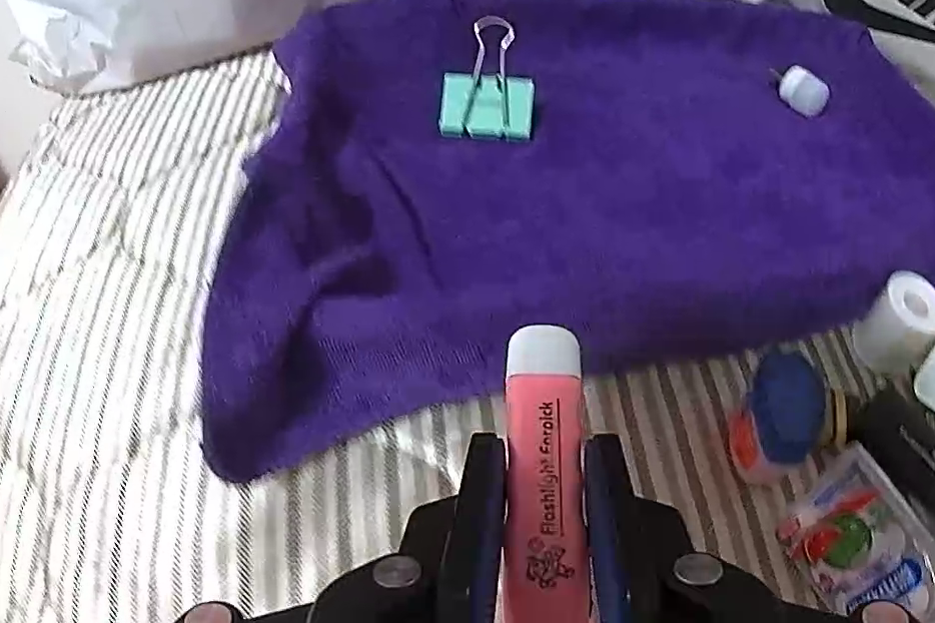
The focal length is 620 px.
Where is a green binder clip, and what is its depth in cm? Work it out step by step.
Pixel: (487, 109)
Edge pixels: (445, 75), (530, 79)
Size in pixels = √((530 − 445)² + (79 − 75)²) = 85 px
Real size ≈ 3.9 cm
Distance = focal length × real size ÷ size in pixels = 620 × 3.9 ÷ 85 = 28.4 cm
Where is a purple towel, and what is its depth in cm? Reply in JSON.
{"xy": [670, 213], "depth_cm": 25.6}
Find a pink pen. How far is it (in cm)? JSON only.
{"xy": [548, 553], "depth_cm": 10.4}
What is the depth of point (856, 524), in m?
0.15
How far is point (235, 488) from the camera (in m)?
0.17
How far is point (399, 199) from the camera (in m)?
0.24
